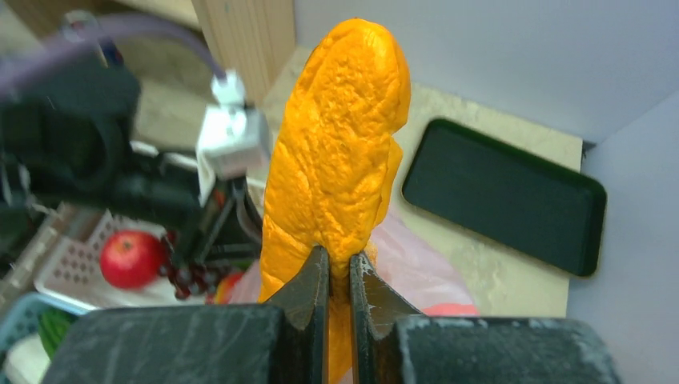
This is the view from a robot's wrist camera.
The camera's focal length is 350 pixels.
Prompt: Roughly how far is the point at column 315, row 328 from the black tray at column 504, row 196 in the actual scene? Use centimeters.
Response: 56.6

Prompt: What is the direct line distance between the point at column 142, row 246 and the point at column 344, row 210? Use centimeters.
Response: 40.4

Prompt: Please estimate how far the point at column 524, row 83 lies from the point at column 10, row 140. Use centimeters.
Response: 63.2

